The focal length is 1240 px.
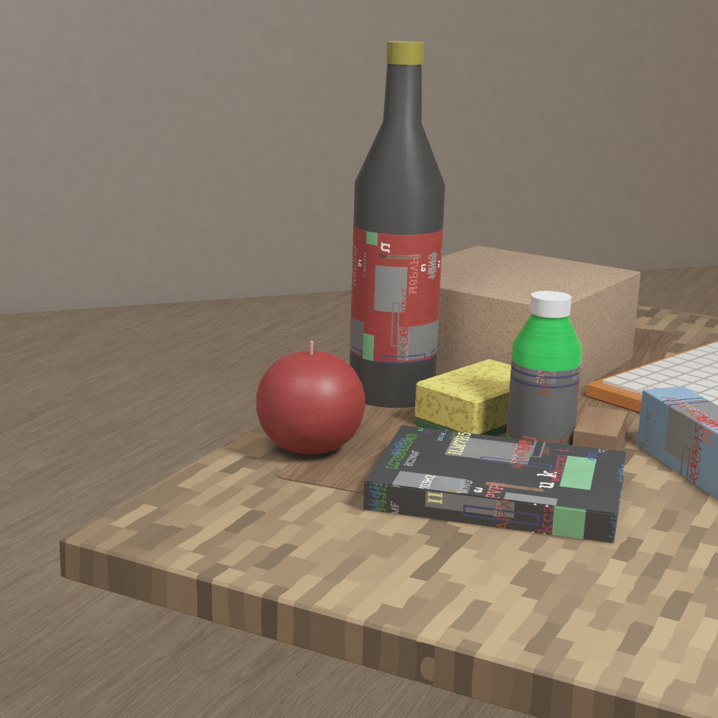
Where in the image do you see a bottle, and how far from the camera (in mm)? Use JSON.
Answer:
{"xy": [545, 373], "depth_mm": 919}

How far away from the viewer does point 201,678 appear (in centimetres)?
208.0

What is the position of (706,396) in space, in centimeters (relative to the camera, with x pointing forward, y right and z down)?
(105.4, 29.7, 3.2)

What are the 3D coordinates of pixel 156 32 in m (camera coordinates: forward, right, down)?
(4.131, -0.676, -1.092)

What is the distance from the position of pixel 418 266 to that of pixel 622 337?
26.0 centimetres

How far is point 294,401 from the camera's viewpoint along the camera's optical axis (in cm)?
90.5

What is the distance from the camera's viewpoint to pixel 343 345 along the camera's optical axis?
13.030ft

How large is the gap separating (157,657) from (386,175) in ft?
4.50

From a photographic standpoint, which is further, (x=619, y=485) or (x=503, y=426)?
(x=503, y=426)

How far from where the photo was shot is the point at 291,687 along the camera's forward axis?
6.770 ft

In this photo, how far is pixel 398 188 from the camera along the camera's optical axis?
1.00 m

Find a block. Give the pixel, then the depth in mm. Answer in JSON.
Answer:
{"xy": [601, 429], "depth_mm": 942}

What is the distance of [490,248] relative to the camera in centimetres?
126.3

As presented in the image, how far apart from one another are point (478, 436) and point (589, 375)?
229 millimetres

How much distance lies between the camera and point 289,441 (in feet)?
3.02

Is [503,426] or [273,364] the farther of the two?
[503,426]

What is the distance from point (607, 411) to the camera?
3.215ft

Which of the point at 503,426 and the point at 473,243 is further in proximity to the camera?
the point at 473,243

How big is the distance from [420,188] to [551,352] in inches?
7.27
